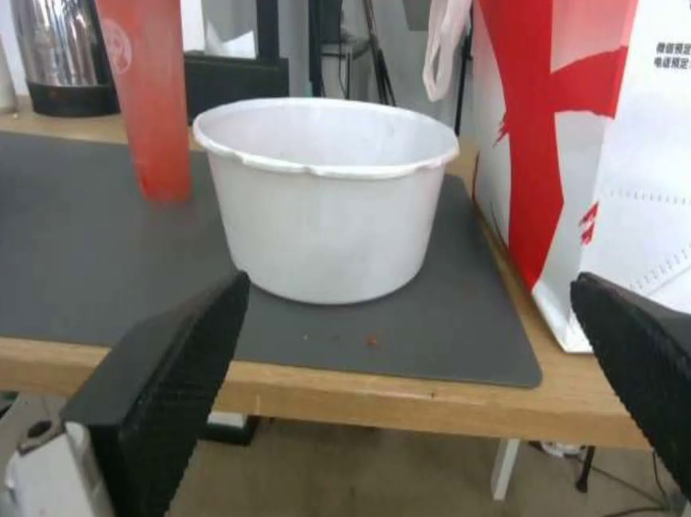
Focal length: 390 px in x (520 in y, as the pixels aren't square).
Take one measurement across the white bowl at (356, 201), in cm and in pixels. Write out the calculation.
Physical size ≈ 17.5 cm
Opposite edges: (218, 201), (437, 201)
Apparent size = 437 − 218 = 219 px
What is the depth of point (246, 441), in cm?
131.1
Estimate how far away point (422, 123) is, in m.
0.41
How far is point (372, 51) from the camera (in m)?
2.59
